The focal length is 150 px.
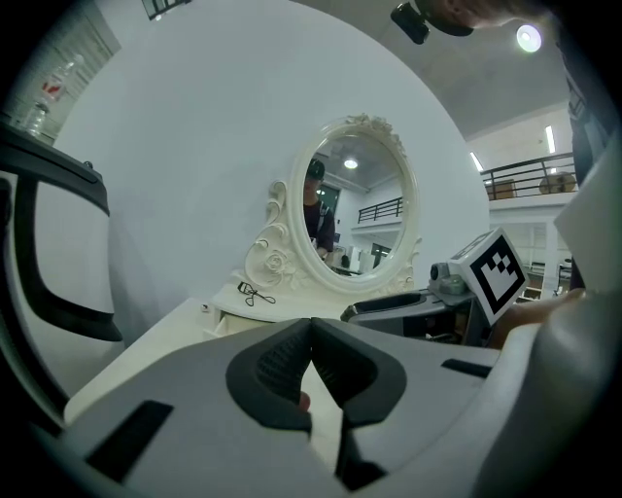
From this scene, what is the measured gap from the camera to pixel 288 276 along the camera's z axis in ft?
1.42

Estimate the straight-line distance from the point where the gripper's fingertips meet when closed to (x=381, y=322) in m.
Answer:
0.06

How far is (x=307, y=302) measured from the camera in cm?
44.1

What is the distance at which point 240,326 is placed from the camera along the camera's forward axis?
292mm

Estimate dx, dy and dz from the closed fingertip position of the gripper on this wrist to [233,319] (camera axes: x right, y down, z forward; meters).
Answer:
(-0.179, 0.109, 0.179)

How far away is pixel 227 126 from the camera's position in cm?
38.0

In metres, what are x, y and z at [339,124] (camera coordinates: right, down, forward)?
(0.106, -0.444, 0.440)

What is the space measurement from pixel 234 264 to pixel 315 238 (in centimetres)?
26.7

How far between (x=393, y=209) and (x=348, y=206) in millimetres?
219

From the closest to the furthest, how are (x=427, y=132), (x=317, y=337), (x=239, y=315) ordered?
(x=317, y=337), (x=239, y=315), (x=427, y=132)

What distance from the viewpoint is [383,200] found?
56.0 cm

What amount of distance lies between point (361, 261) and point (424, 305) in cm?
41.5

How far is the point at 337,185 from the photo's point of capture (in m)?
0.50

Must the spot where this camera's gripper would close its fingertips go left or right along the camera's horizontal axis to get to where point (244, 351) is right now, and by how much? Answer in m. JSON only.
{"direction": "left", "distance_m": 0.038}

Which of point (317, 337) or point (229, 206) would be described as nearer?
point (317, 337)

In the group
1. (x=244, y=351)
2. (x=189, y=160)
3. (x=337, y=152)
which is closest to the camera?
(x=244, y=351)

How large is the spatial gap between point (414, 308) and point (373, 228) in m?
0.47

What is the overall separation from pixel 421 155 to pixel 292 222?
73.1cm

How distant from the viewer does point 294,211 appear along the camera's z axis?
0.41 m

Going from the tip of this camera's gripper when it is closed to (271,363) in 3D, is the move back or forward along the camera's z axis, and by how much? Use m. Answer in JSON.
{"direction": "back", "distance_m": 0.050}

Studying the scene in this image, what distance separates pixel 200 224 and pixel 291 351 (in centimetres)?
47.5

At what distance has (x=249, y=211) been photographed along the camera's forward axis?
42.5 centimetres

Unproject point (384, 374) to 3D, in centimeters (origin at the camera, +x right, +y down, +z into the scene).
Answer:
(2.8, 4.8, 4.1)

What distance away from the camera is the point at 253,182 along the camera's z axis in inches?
16.55

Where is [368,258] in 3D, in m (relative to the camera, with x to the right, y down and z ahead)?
(0.225, 0.043, 0.543)

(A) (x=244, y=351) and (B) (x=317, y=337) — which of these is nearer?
(A) (x=244, y=351)
